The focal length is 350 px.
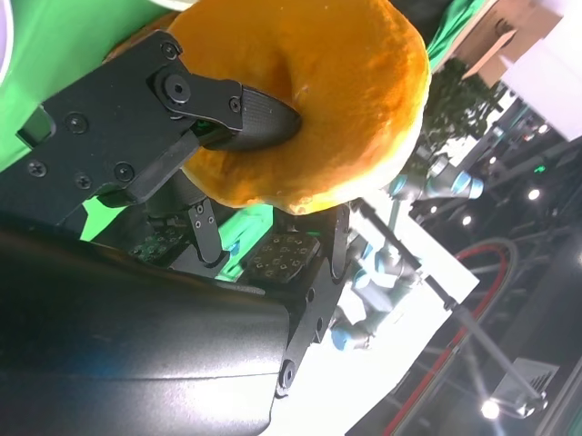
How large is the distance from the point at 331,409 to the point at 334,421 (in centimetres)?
6.3

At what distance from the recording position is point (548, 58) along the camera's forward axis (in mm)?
2173

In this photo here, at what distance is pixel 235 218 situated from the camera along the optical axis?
0.86 m

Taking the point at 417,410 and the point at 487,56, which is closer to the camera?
the point at 487,56

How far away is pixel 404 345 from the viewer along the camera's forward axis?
6.136ft

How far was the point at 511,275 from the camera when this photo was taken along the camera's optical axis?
13.043 feet

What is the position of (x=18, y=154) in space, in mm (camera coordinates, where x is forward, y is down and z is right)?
(297, -53, -235)

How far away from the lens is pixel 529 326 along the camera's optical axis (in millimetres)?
3206

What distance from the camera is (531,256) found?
12.889 feet

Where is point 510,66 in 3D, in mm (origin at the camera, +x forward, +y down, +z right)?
(2209, -951, 1358)

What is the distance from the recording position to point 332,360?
1.87 m

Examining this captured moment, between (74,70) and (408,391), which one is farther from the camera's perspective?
(408,391)

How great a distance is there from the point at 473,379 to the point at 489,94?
311.7cm

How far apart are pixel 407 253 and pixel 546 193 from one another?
15.199 ft

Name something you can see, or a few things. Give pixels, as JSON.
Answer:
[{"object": "bread", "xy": [346, 99]}]

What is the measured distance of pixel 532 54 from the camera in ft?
7.28

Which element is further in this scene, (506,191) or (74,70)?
(506,191)

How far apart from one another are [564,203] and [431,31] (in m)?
4.16
